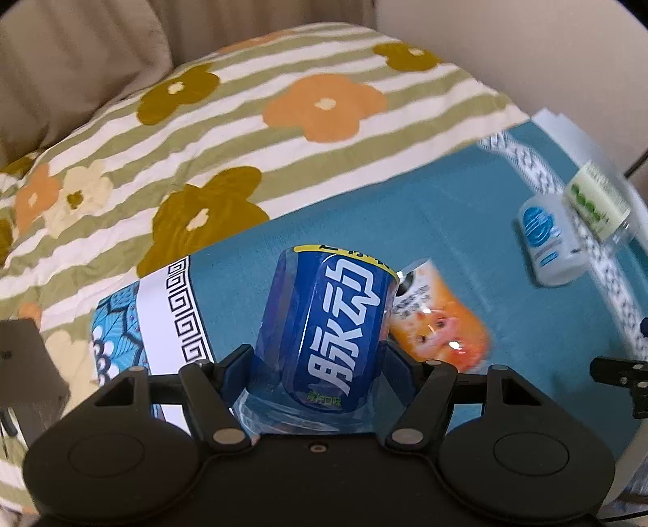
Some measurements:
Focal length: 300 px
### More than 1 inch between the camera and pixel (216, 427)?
Yep.

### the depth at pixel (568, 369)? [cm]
Somewhere near 20.4 centimetres.

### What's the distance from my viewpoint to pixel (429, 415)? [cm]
Approximately 6.8 centimetres.

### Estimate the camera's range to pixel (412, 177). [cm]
Its depth is about 30.2 centimetres.

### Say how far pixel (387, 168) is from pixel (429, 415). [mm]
Estimated: 538 millimetres.

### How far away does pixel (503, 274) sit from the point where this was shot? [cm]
Depth: 24.6 centimetres.

